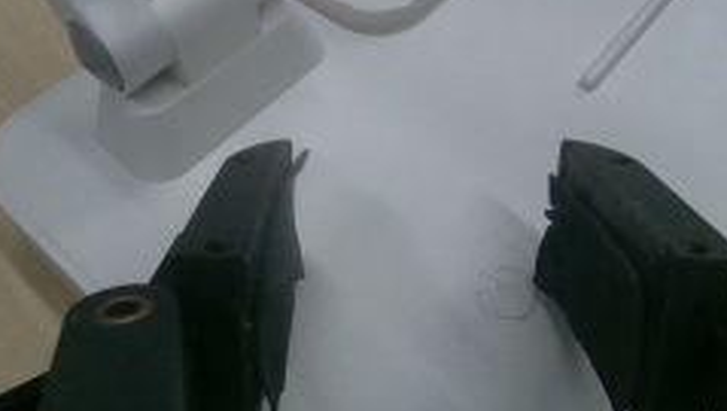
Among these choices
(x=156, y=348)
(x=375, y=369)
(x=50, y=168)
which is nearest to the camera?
(x=156, y=348)

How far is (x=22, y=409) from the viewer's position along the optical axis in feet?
0.211

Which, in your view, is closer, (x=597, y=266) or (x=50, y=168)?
(x=597, y=266)

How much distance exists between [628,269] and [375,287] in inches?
1.82

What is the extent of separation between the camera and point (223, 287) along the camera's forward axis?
0.227 feet

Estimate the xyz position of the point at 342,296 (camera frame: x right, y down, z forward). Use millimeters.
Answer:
(-3, 15, 110)

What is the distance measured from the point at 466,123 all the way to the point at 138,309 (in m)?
0.079

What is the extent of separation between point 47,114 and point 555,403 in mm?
108

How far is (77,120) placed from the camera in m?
0.131

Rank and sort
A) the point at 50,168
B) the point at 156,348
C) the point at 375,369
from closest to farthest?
the point at 156,348
the point at 375,369
the point at 50,168

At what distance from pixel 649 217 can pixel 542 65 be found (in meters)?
0.069

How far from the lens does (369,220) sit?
11.7 cm

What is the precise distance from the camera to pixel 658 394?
0.236 feet

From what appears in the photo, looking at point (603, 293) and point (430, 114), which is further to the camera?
point (430, 114)

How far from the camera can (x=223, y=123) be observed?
0.126 meters

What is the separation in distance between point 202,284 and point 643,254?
0.156ft

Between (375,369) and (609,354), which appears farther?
(375,369)

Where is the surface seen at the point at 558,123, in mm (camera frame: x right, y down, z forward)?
(38, -16, 128)

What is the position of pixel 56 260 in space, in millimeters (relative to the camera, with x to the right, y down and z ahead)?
(-53, 9, 115)

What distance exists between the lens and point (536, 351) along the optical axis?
0.104 metres

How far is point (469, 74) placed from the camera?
5.33 inches

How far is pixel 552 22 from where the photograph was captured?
0.467 feet
